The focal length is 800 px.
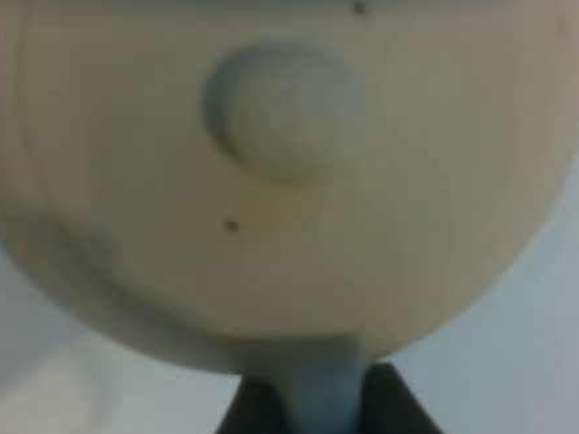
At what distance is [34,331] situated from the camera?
0.679ft

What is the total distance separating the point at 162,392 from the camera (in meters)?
0.272

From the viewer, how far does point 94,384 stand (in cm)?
23.9

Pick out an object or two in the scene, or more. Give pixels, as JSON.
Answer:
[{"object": "brown teapot", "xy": [256, 123]}]

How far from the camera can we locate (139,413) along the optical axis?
26.7cm
